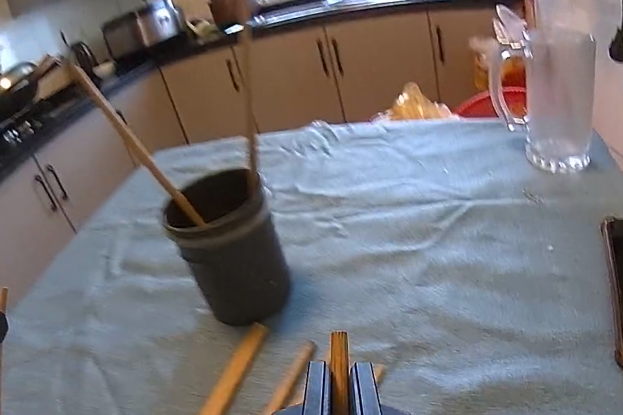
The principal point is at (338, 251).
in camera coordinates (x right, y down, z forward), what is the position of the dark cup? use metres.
(-0.067, -0.004, 0.288)
